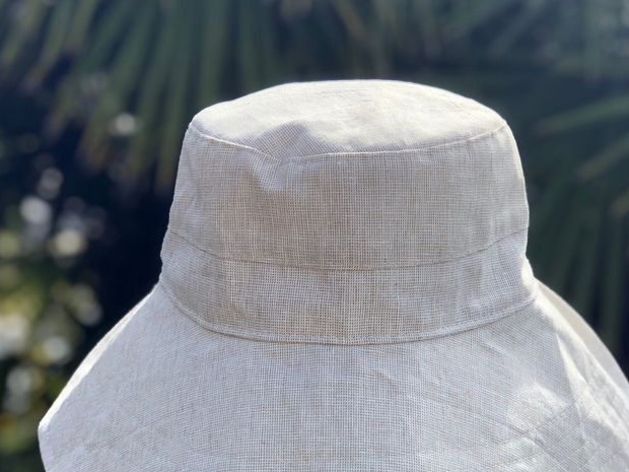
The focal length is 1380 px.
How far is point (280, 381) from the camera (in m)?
0.71
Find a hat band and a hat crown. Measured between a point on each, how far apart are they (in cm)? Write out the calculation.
Hat band: pixel (348, 294), depth ~ 71.7 cm
Hat crown: pixel (347, 213), depth ~ 70.6 cm
Difference across the image ~ 4.1 cm
Depth difference = 71.7 - 70.6 = 1.1 cm
Straight-line distance = sqrt(difference across the image**2 + depth difference**2) = sqrt(4.1**2 + 1.1**2) = 4.2 cm
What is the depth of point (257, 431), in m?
0.70
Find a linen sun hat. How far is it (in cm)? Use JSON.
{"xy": [348, 363], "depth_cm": 71.3}
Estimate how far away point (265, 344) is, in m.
0.72
